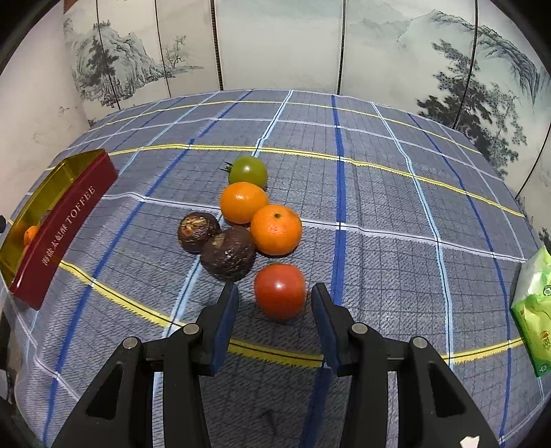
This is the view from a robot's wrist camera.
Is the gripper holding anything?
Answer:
No, its fingers are open on either side of a round orange-red fruit, and it doesn't appear to be gripping it.
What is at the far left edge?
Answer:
It is a dark red container with a yellowish inside and something orange in it.
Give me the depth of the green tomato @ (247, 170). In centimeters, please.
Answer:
about 18.0 centimetres
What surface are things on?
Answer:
They are on a dark grey cloth with blue, yellow and white checked lines.
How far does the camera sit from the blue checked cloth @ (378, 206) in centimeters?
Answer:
about 19.1 centimetres
